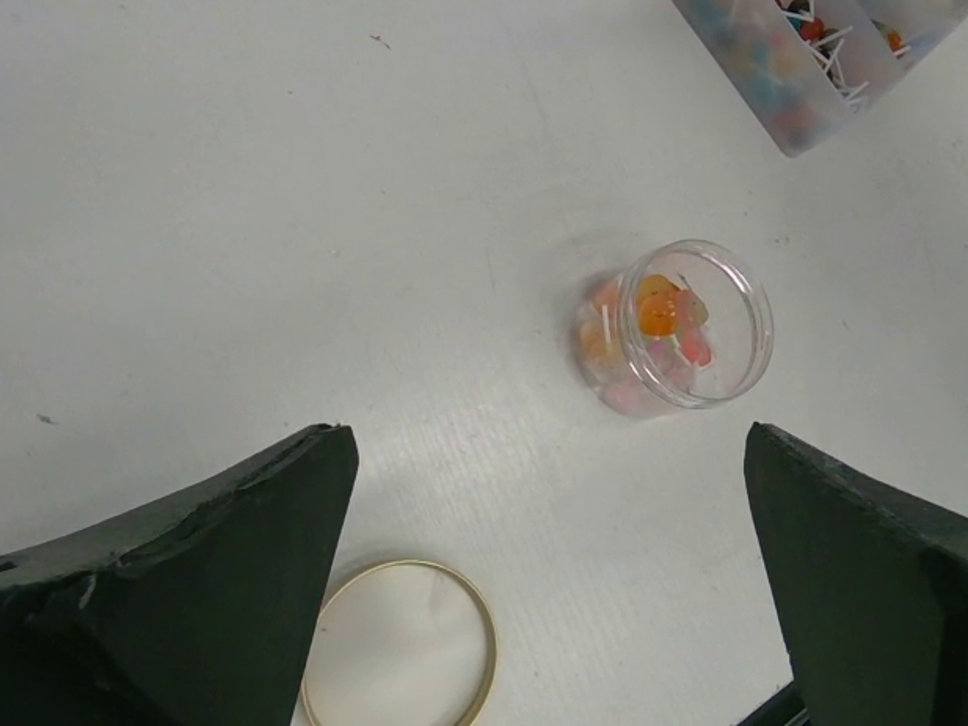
Prompt: Work out how far left or right the jar is from the claw. Measure in mm.
Response: 64 millimetres to the right

Prompt: How far is the jar from where the picture was taken, in mm?
Response: approx. 356 millimetres

